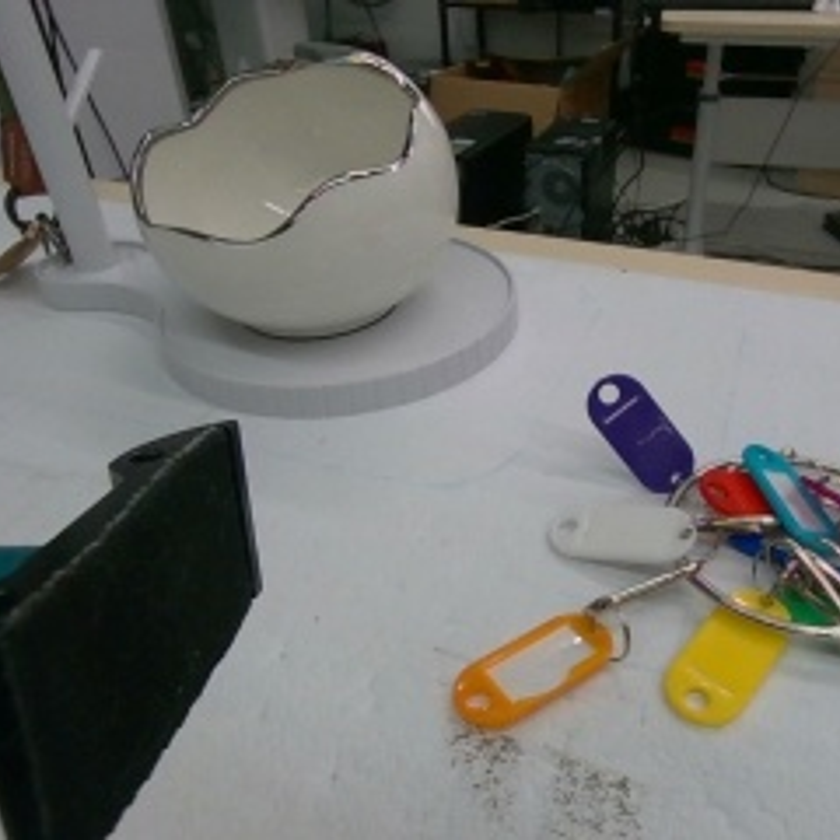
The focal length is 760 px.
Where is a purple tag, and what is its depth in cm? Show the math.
Pixel: (642, 428)
Opposite edges: (617, 450), (664, 413)
Apparent span = sqrt((664 - 617)^2 + (450 - 413)^2) = 60 px
True span ≈ 2.0 cm
Depth = focal length * true span / apparent span = 760 * 2.0 / 60 = 25.3 cm
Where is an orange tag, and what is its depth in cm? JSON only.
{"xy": [537, 670], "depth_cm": 20.6}
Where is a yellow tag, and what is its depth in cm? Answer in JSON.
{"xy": [726, 663], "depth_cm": 20.7}
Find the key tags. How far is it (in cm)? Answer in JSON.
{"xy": [771, 561], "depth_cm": 23.4}
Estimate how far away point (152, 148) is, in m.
0.32
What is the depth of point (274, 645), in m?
0.21
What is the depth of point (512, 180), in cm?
181.1
